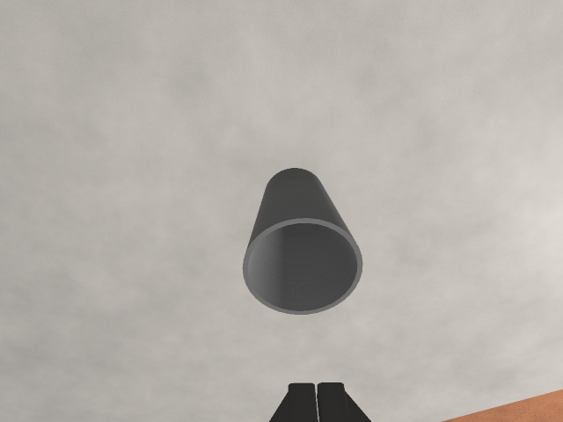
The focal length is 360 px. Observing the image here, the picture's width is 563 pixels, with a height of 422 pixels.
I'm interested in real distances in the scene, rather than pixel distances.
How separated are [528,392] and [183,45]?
497mm

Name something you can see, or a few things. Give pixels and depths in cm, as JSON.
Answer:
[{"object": "cup", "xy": [300, 251], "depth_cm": 26.3}]

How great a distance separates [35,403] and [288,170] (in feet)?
1.295

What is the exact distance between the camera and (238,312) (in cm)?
34.5

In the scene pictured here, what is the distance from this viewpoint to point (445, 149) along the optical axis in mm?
271

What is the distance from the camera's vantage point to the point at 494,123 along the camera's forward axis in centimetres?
26.3

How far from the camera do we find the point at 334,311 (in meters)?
0.347

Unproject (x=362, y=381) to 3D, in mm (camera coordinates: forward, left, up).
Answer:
(397, -89, -187)

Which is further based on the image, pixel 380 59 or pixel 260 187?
pixel 260 187

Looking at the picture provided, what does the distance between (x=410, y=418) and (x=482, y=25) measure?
41.7 centimetres

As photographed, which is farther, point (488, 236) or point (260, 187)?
point (488, 236)

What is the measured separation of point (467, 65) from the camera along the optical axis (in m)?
0.244

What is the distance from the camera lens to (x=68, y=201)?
28.6cm

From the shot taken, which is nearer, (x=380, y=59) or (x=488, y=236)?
(x=380, y=59)

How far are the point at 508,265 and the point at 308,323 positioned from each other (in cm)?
18.9

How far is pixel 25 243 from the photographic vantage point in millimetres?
304

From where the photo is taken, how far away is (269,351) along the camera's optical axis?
37.1 cm

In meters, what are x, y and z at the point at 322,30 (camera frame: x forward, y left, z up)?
(0.232, -0.026, 0.115)
